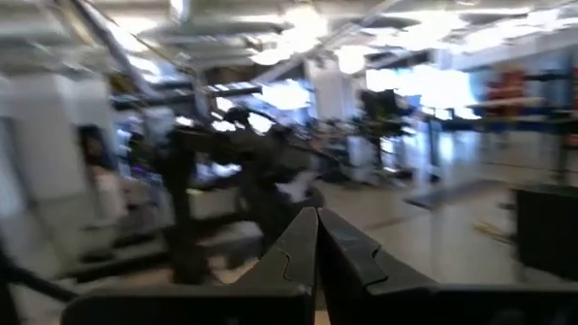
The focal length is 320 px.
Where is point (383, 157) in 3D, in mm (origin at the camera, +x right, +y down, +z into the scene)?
(1661, -84, 5522)

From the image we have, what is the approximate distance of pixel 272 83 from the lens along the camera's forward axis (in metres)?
5.55

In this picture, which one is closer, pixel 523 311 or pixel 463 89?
pixel 523 311

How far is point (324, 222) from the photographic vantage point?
0.09 m

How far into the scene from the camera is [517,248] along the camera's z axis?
7.654 ft

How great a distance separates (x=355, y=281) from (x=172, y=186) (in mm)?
674

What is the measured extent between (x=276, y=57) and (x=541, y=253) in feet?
14.82

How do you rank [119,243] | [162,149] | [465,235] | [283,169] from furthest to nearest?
[465,235]
[119,243]
[162,149]
[283,169]

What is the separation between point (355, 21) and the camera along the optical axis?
5061mm

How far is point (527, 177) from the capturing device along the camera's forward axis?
15.029 feet

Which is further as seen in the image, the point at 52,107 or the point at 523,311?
the point at 52,107

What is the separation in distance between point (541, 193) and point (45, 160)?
232.90 inches

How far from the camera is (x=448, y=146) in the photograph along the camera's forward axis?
5444mm

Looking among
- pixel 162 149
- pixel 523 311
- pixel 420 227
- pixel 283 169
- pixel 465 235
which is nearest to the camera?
pixel 523 311

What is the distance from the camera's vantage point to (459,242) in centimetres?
293.2

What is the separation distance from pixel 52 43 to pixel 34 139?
1417 millimetres

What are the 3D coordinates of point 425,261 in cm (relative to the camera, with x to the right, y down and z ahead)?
(116.5, 84.6, 266.6)

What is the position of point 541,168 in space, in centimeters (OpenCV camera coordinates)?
(379.9, 8.8, 467.2)

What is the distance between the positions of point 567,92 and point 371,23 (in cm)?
302.4

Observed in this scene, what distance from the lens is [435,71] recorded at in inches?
203.41

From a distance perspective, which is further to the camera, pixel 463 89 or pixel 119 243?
pixel 463 89

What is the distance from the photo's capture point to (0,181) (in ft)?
14.07

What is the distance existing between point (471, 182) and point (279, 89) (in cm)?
345.0
